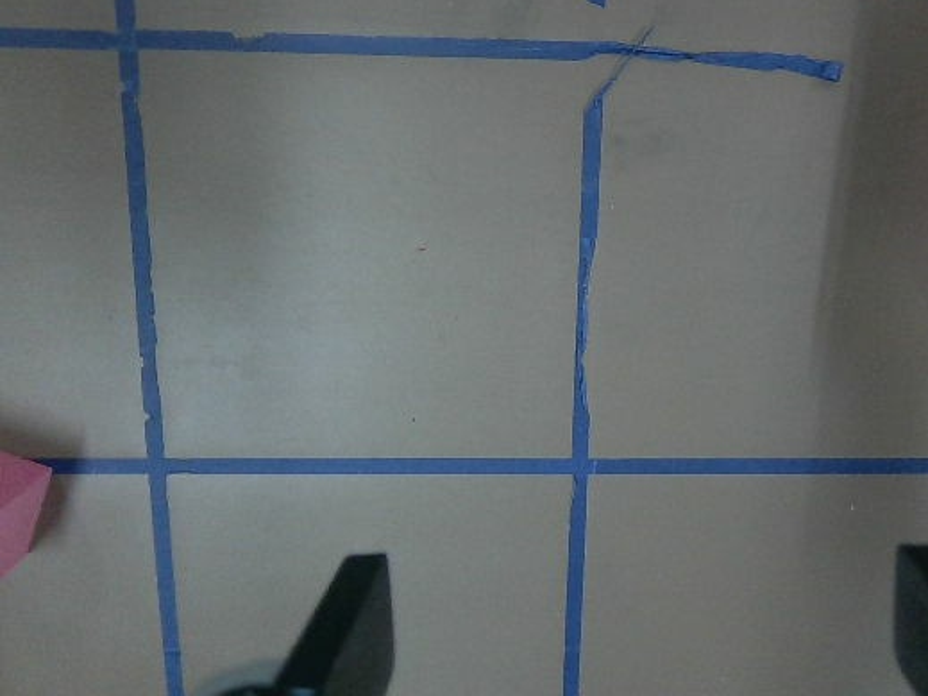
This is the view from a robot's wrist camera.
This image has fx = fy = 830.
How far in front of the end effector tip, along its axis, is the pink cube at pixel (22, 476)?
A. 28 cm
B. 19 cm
A
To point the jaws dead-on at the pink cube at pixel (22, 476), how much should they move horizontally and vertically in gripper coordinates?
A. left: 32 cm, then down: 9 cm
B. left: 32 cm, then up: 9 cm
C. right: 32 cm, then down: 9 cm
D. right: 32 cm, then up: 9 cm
A
